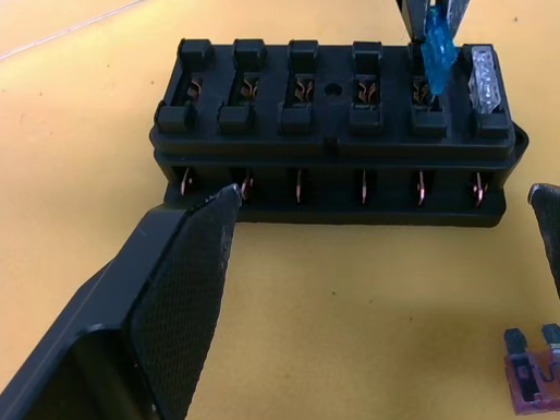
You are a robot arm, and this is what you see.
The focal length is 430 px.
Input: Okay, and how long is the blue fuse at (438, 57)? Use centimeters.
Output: 2 cm
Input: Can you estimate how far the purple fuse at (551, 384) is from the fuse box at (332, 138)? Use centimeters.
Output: 7 cm
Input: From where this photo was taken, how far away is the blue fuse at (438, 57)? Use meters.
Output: 0.10 m
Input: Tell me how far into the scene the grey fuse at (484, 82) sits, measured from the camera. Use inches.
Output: 4 in
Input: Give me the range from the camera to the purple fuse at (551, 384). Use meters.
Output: 0.09 m
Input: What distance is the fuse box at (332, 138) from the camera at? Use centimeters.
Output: 10 cm
